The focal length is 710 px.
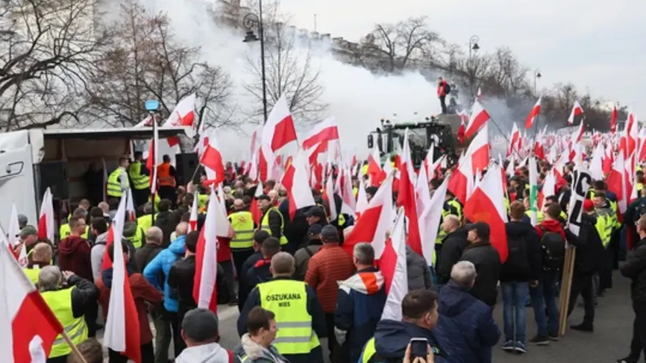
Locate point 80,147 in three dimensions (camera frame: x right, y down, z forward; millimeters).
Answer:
(-5589, -776, 16028)

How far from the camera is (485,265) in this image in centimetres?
689

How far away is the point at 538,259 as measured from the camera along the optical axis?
308 inches

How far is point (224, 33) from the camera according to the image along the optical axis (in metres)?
41.4

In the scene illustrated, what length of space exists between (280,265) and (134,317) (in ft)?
3.82

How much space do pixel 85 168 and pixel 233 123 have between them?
56.8 feet

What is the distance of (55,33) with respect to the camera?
29876 mm

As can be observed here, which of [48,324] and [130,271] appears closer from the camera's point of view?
[48,324]

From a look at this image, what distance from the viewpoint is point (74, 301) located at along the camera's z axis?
17.0 feet

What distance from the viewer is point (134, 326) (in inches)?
205

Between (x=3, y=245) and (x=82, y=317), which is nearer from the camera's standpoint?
(x=3, y=245)

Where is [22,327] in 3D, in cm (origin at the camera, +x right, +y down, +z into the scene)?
(-136, 66, 311)

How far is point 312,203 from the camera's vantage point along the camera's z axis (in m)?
9.71

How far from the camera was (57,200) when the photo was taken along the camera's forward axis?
13211mm

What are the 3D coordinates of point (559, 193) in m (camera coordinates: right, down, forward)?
(4.23, 0.22, 12.88)

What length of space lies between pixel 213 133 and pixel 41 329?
8.18 metres

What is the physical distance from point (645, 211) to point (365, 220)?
16.2 ft

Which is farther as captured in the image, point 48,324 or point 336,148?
point 336,148

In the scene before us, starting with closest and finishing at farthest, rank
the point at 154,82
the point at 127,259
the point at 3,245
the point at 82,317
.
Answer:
the point at 3,245 → the point at 82,317 → the point at 127,259 → the point at 154,82

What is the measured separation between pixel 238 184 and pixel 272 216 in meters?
4.76

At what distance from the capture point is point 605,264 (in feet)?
35.3

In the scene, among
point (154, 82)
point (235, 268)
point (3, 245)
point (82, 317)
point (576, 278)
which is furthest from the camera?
point (154, 82)

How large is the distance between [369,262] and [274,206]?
16.4ft
